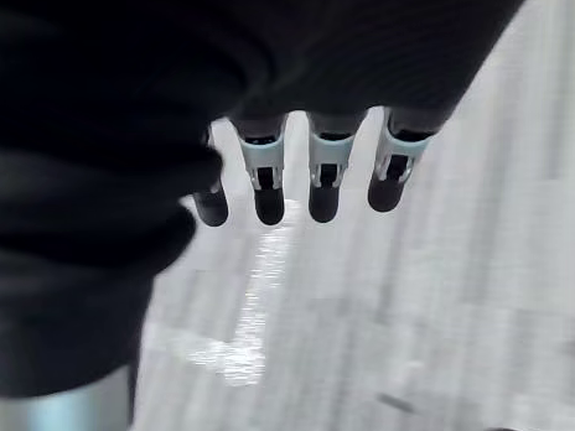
closest to cam between point (268, 409) and point (456, 390)?

point (456, 390)

Roughly how much farther back than point (205, 94) is point (487, 390) (millimetres)? Leave out the unit.

443

Looking at this photo, what's the depth of point (165, 323) (millimetres)? Leave out the unit.

750

Out of point (550, 228) and point (535, 26), which is closer in?

point (550, 228)

Work out how far point (550, 228) is from point (456, 390). I need it in millimetres. Leave out the unit.

260

